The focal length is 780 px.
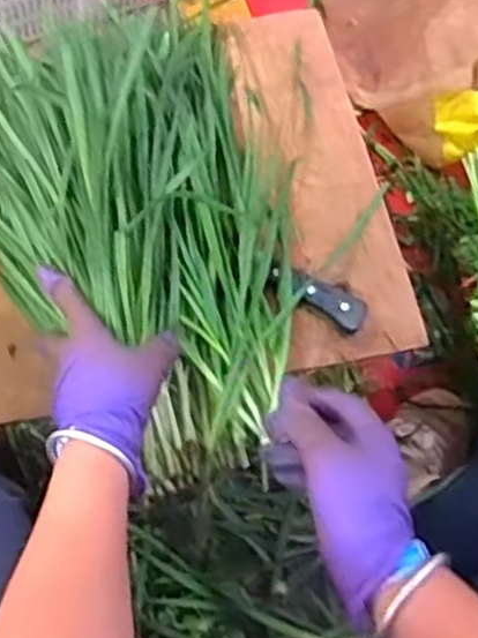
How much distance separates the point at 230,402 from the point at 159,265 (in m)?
0.12

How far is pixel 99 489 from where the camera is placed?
47.5cm

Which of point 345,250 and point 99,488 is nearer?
point 99,488

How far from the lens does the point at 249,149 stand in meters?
0.73

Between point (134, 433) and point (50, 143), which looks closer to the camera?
point (134, 433)

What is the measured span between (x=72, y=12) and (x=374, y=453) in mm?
780

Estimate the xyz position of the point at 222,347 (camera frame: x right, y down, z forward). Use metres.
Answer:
(-0.015, 0.021, 0.627)

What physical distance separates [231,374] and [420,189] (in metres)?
0.56

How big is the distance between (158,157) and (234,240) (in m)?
0.10

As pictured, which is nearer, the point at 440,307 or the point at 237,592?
the point at 237,592

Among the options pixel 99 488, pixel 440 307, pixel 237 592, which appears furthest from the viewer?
pixel 440 307

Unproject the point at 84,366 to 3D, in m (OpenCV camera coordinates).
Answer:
(-0.109, 0.033, 0.543)

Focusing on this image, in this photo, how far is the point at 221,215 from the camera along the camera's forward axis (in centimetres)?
66.2

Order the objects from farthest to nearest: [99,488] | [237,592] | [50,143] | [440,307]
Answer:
1. [440,307]
2. [237,592]
3. [50,143]
4. [99,488]

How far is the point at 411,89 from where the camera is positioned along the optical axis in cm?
108.2

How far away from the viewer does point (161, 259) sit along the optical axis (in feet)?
2.05

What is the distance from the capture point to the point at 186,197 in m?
0.65

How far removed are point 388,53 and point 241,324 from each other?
2.081 ft

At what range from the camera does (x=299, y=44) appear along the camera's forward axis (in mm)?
786

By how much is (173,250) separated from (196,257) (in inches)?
0.83

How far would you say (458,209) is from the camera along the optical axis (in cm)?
106.4

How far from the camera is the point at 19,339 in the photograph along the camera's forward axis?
0.67m

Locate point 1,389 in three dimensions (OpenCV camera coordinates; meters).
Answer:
(-0.202, 0.059, 0.649)
